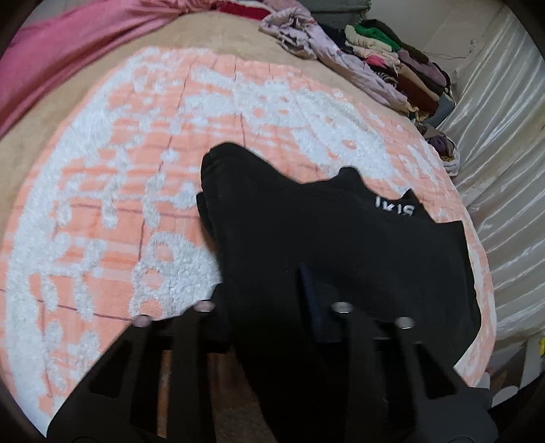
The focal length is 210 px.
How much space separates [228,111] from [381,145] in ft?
0.958

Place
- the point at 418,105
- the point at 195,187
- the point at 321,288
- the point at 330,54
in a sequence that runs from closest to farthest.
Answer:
the point at 321,288 → the point at 195,187 → the point at 330,54 → the point at 418,105

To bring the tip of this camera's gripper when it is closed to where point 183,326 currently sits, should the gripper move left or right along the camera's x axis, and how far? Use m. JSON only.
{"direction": "left", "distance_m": 0.032}

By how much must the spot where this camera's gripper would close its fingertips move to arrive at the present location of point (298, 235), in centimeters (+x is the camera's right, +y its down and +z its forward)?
(1.7, -2.3, 0.1)

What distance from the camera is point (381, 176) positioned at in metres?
0.285

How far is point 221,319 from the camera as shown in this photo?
0.075 m

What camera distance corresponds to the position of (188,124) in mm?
194

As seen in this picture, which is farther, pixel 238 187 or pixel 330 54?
pixel 330 54

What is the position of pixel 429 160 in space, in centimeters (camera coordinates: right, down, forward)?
(47.9, -17.4, 49.2)

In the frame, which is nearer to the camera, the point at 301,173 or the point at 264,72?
the point at 301,173

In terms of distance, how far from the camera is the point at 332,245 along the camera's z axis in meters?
0.140

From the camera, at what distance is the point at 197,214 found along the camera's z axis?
148 mm

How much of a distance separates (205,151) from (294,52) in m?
0.593

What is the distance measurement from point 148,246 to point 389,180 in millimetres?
325

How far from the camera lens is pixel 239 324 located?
0.092 metres

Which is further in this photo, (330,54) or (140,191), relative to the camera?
(330,54)

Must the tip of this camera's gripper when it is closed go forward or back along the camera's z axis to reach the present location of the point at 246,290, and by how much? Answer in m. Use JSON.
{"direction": "back", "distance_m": 0.026}

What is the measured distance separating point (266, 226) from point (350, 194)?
0.098 meters

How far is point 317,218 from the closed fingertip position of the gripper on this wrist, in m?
0.049

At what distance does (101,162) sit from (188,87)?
0.164m

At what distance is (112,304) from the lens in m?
0.095

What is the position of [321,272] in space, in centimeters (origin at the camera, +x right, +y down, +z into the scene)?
(3.1, 3.5, 12.7)

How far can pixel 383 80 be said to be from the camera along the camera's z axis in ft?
2.007

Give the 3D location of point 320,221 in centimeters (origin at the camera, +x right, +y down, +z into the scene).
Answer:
(3.4, 0.3, 14.5)

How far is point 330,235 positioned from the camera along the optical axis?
0.144m

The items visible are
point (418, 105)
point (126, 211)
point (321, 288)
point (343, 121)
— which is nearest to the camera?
point (321, 288)

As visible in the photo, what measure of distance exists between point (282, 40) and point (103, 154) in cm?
69.4
